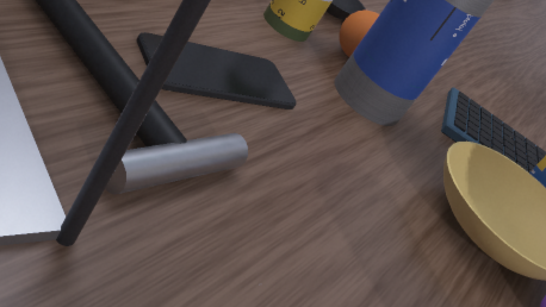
**Question:** Please give distance of the surface at x=210, y=88 from the hammer @ x=111, y=74. Give it in centimetres.
**Answer:** ~9.9 centimeters

**Question:** In terms of distance to the camera, which is greater: the surface at x=388, y=68 or the surface at x=141, y=183?
**Answer:** The surface at x=388, y=68 is further.

**Question:** What's the camera depth reading for the hammer @ x=111, y=74, in centimetres?
**Answer:** It's roughly 49.2 centimeters from the lens.

